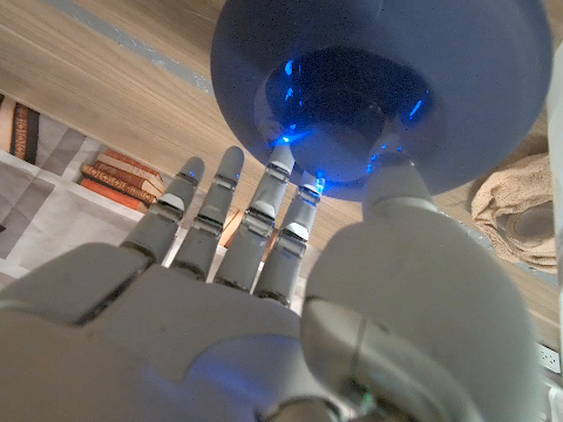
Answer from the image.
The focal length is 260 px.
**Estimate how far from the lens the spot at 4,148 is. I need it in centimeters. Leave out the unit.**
40.2

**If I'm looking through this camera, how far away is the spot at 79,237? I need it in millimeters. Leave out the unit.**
408

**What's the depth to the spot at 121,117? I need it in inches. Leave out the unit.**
14.6

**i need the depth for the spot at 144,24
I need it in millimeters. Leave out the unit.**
242

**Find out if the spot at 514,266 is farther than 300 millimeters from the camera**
yes

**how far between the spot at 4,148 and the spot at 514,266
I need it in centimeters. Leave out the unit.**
85.0

